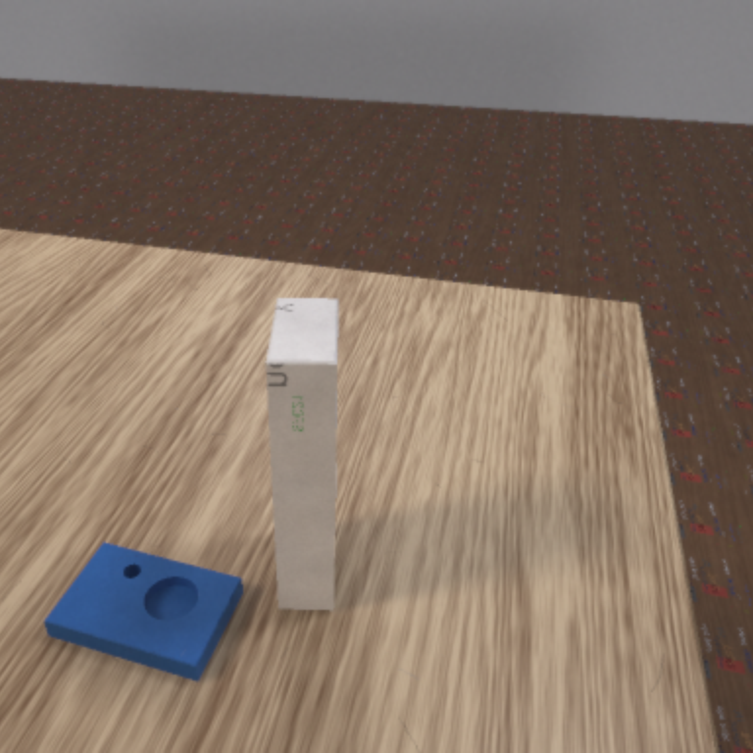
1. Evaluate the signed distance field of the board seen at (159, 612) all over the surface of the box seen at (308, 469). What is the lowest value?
15 millimetres
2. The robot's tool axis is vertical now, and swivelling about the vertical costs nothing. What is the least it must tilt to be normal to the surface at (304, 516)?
90 deg
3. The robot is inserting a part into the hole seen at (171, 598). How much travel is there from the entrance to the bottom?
5 millimetres
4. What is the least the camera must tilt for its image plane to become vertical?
34 deg
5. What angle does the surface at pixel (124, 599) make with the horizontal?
0 deg
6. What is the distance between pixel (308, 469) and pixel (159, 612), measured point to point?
90 millimetres
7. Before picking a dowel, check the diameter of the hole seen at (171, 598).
21 millimetres
